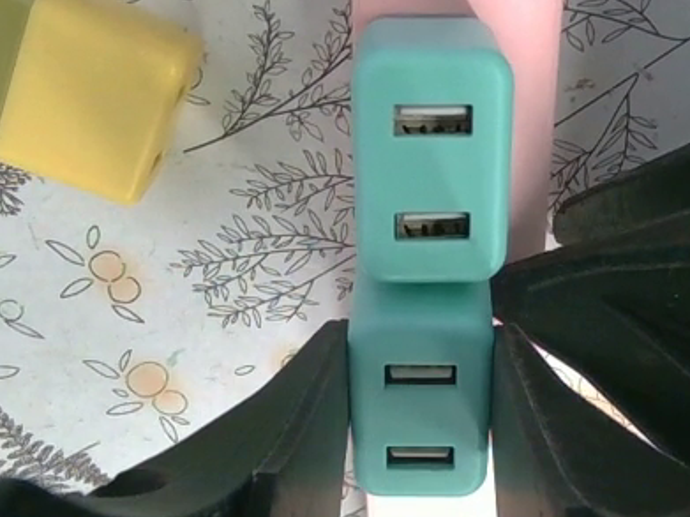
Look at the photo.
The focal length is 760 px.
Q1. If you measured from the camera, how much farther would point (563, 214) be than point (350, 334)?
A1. Around 5.9 cm.

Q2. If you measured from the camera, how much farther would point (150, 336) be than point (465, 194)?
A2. Around 10.3 cm.

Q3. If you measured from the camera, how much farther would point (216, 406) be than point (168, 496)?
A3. Around 16.2 cm.

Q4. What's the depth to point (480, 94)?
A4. Around 11.5 cm.

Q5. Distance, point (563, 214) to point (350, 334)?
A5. Around 8.4 cm.

